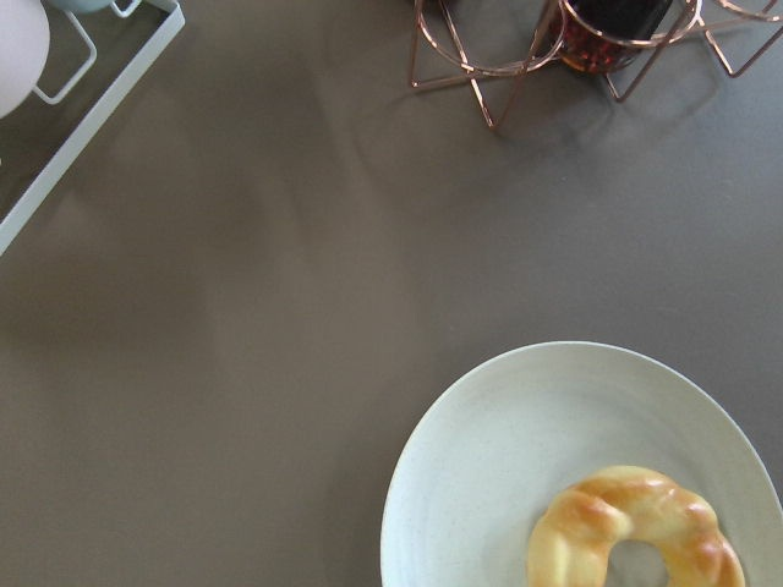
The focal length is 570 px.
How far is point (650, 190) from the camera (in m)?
0.36
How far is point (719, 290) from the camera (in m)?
0.34
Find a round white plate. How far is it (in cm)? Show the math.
Location: (551, 412)
Endpoints: (398, 464), (762, 464)
Apparent span = 762 - 398 = 364 px
True span ≈ 18.4 cm
Depth = focal length * true span / apparent span = 570 * 18.4 / 364 = 28.8 cm
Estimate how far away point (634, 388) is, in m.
0.30
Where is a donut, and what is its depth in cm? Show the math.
Location: (624, 502)
Endpoints: (535, 526), (717, 526)
Apparent span = 717 - 535 = 182 px
True span ≈ 8.7 cm
Depth = focal length * true span / apparent span = 570 * 8.7 / 182 = 27.2 cm
